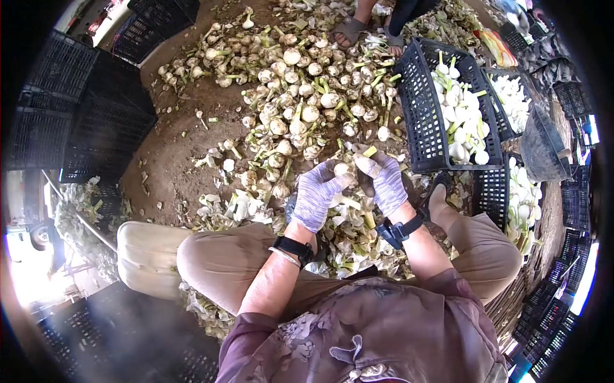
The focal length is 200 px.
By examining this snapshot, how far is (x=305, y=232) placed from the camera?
32.4 cm

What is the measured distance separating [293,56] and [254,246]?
58.3cm

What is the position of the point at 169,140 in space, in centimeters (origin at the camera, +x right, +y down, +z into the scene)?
(-60.7, -23.3, 70.7)

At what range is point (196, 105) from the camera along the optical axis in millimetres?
691

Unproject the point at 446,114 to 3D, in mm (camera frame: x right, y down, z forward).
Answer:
(464, -255, 479)

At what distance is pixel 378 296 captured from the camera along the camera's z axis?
0.237m

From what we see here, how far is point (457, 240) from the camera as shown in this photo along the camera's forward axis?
0.413 metres

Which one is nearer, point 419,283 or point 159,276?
point 419,283

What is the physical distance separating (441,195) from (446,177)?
3.14 inches

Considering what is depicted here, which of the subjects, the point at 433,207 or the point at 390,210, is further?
the point at 433,207

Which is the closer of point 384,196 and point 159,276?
point 384,196

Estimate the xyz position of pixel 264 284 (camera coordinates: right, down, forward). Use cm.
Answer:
(-6.7, 15.4, 29.6)

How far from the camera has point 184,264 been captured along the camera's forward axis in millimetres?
288

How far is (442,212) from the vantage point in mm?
519

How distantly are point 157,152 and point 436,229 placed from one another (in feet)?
4.119

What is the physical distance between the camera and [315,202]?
1.032 feet

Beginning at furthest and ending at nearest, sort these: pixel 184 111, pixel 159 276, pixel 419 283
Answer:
pixel 184 111
pixel 159 276
pixel 419 283

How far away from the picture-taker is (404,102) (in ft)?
2.023

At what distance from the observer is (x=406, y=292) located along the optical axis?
21.9 centimetres

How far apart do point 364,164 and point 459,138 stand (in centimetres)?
45.8

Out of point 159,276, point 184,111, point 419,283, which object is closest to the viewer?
point 419,283

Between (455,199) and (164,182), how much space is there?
4.071 ft

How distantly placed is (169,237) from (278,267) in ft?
1.813
